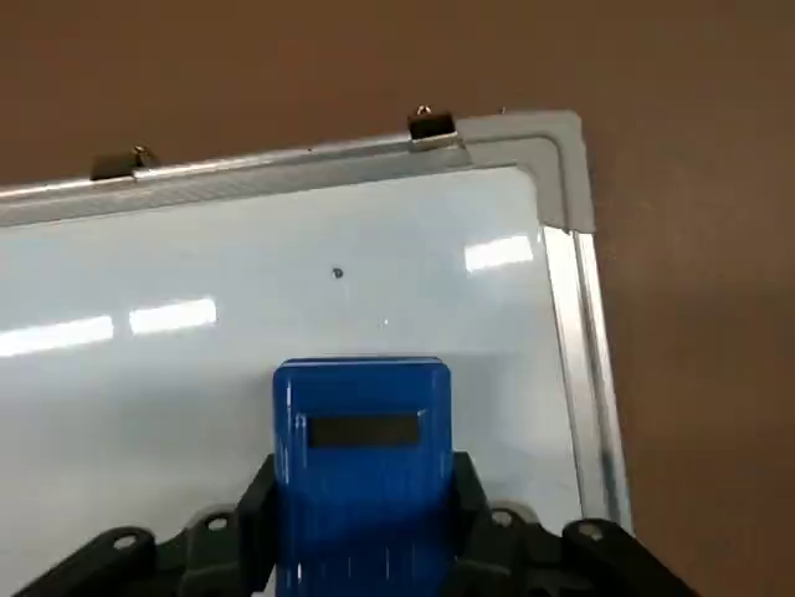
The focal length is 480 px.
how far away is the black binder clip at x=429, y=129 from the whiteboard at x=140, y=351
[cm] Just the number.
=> 13.6
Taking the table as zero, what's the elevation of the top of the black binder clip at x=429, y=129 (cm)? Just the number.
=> 1.8
